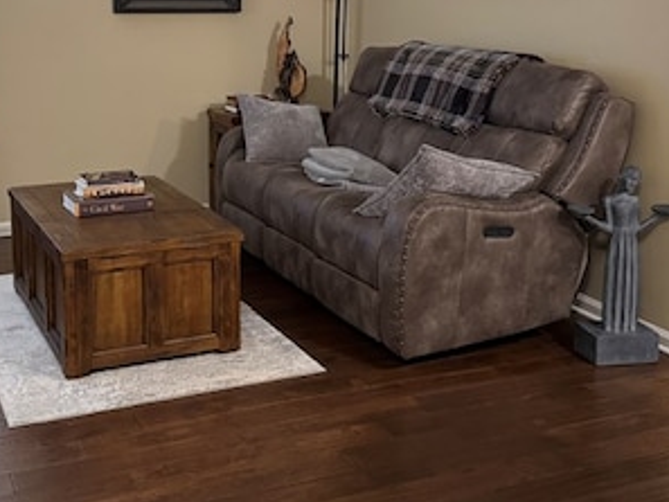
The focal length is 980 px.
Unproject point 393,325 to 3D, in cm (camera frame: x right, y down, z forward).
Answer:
(21, 26, 359)

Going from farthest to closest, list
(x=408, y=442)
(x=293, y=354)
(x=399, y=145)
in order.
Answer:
(x=399, y=145)
(x=293, y=354)
(x=408, y=442)

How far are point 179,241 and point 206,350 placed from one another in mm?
453

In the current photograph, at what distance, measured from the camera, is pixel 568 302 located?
3.96 meters

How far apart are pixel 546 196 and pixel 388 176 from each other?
0.92 m

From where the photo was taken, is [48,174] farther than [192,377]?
Yes

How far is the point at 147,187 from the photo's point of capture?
4.21 m

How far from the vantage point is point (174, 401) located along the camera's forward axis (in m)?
3.35

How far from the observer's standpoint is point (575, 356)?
382cm

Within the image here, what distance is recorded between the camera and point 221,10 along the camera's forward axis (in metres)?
5.69

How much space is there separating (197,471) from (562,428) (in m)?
1.16

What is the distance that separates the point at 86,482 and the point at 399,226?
53.8 inches

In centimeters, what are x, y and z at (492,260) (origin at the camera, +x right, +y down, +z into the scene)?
(58, 3, 367)

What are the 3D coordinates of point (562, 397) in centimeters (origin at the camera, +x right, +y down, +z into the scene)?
(77, 49, 345)

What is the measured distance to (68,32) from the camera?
5.36 meters

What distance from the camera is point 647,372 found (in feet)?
12.2

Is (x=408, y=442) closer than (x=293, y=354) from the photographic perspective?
Yes

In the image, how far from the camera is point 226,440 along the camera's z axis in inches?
122

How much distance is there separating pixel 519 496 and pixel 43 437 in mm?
1429

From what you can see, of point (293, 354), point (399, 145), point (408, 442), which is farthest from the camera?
point (399, 145)

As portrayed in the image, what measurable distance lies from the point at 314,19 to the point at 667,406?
3491mm

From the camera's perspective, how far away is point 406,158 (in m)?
4.64
